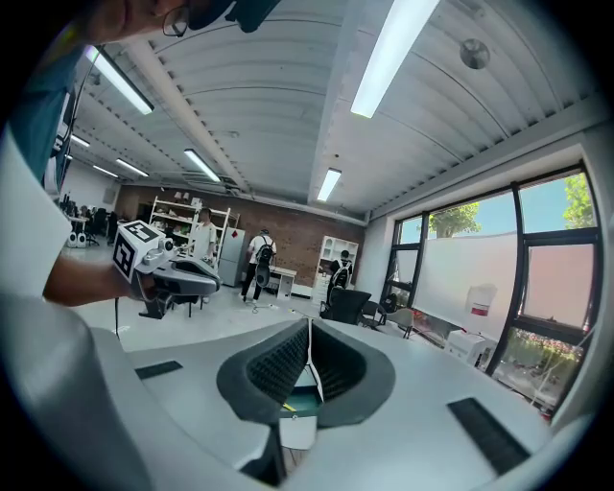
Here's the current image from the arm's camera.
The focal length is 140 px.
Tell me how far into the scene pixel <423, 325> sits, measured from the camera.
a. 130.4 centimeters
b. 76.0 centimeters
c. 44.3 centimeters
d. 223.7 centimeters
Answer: d
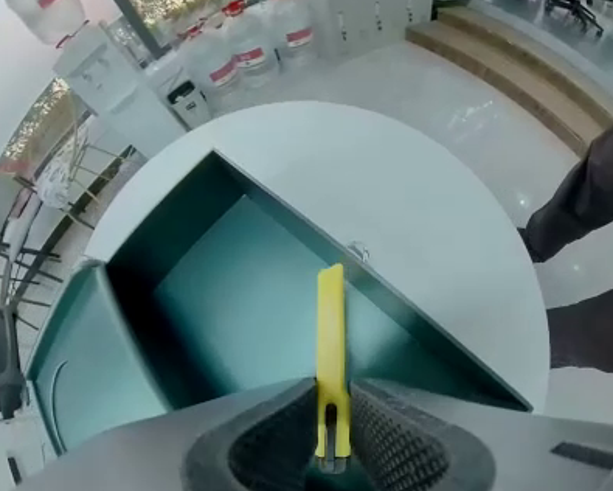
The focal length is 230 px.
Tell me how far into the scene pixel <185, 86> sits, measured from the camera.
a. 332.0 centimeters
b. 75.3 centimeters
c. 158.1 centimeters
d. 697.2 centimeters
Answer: c
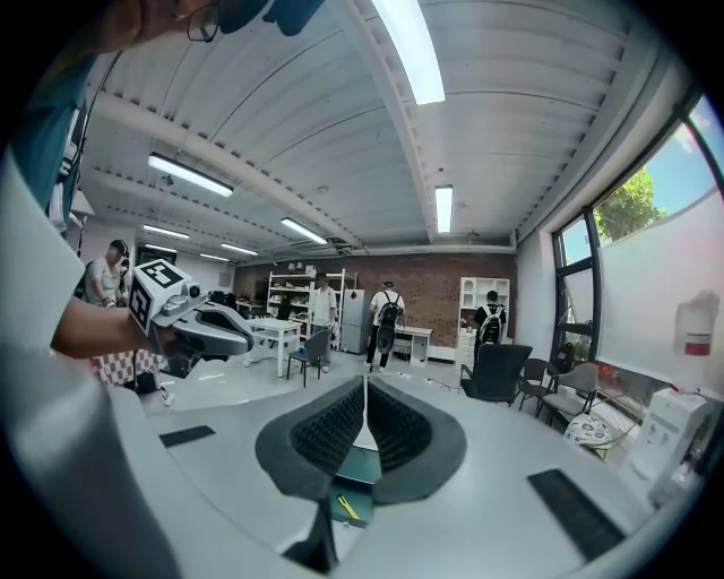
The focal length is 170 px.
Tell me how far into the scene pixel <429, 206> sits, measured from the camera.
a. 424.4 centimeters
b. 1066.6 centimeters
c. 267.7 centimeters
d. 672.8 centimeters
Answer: c
